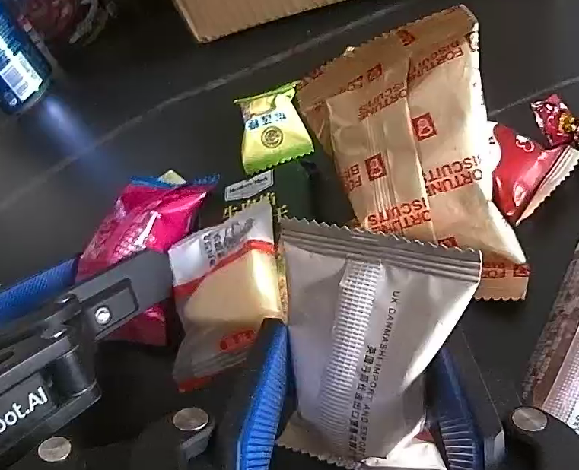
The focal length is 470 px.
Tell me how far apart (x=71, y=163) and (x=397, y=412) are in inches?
10.02

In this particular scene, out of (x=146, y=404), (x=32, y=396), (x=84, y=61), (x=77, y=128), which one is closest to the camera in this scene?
(x=32, y=396)

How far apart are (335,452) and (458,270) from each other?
0.183 ft

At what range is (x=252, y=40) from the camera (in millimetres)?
269

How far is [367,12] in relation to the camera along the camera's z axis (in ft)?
0.791

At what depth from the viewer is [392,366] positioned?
0.100 m

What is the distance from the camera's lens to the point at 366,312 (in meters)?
0.105

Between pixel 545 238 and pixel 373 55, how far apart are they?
8.1 centimetres

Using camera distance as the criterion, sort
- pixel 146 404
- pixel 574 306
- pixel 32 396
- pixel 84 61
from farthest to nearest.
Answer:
pixel 84 61 → pixel 146 404 → pixel 574 306 → pixel 32 396

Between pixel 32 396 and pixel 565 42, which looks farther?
pixel 565 42

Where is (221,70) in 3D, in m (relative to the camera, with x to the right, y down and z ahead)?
(-0.042, -0.096, 0.263)

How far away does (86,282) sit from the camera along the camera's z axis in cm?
13.5

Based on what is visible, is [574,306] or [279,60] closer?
[574,306]

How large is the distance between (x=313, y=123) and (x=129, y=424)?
12.8 cm

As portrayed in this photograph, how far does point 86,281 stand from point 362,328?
86 mm

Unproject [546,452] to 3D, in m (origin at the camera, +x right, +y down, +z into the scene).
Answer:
(0.041, 0.037, 0.063)

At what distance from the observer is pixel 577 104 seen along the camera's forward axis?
154 mm

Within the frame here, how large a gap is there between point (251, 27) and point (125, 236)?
6.94 inches

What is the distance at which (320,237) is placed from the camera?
11.5cm

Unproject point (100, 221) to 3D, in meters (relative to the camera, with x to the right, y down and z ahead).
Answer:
(-0.098, -0.006, 0.229)

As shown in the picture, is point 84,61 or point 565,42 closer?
point 565,42

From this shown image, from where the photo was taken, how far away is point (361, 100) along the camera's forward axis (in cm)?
13.7

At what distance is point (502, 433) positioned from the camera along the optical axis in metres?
0.071
